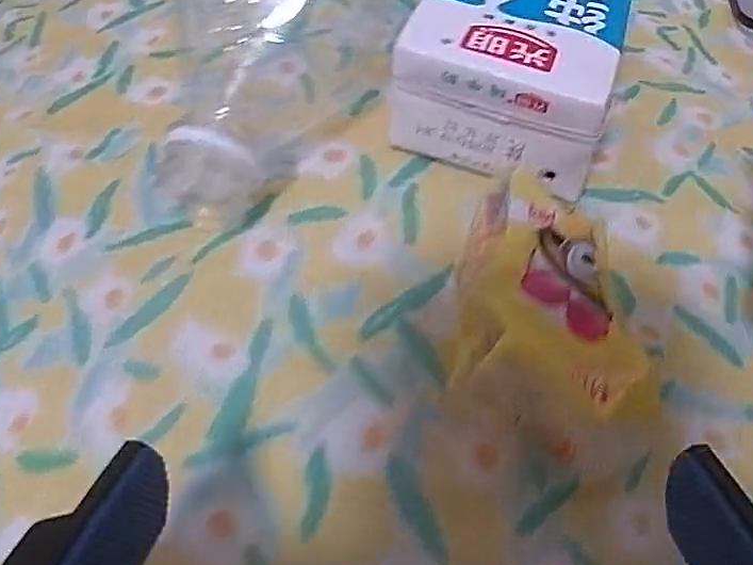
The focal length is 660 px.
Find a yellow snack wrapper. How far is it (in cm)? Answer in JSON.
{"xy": [542, 351], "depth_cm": 13.3}
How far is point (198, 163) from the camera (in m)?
0.169
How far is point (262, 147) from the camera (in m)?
0.193
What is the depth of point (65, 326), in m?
0.162
